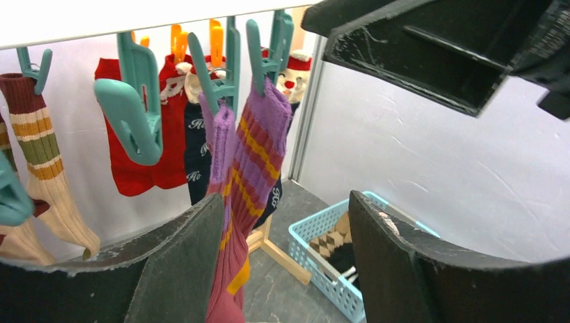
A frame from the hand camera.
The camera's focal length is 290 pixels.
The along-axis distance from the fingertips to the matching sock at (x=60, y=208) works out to 112mm.
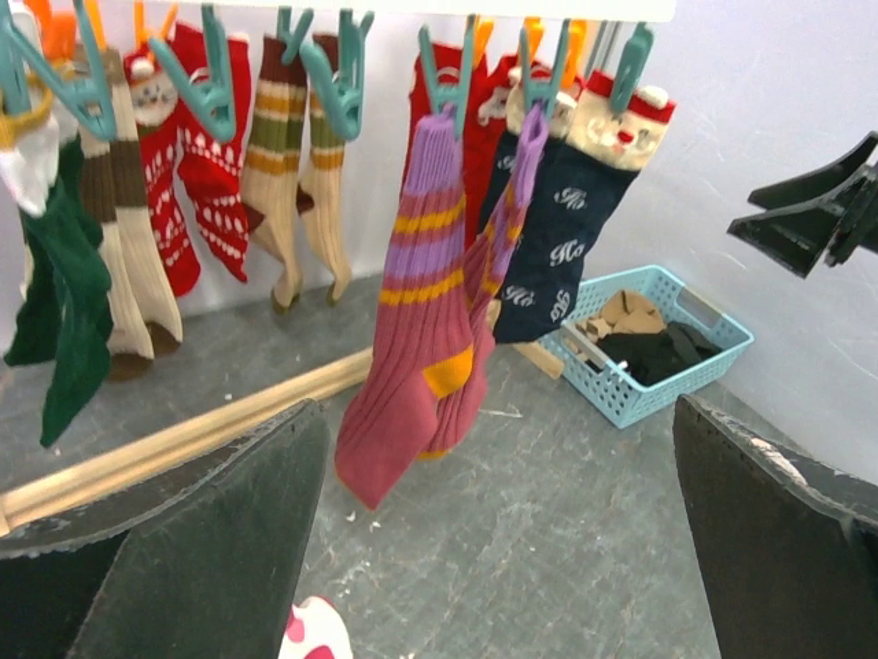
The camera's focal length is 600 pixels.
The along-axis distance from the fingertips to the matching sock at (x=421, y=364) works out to 165mm.
